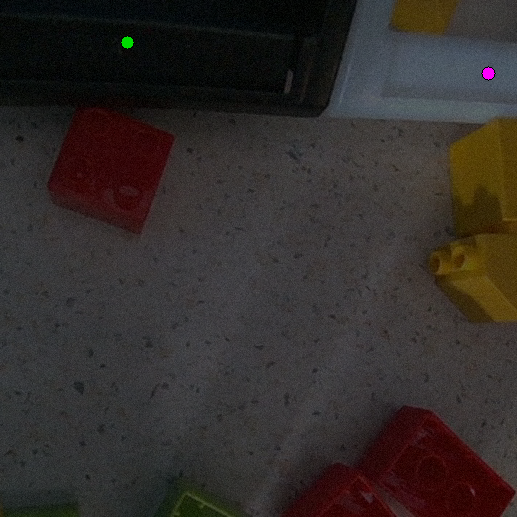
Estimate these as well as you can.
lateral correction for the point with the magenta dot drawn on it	right
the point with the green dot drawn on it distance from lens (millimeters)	161
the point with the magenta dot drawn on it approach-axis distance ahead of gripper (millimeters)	143
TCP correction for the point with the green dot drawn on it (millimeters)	left 44; up 66
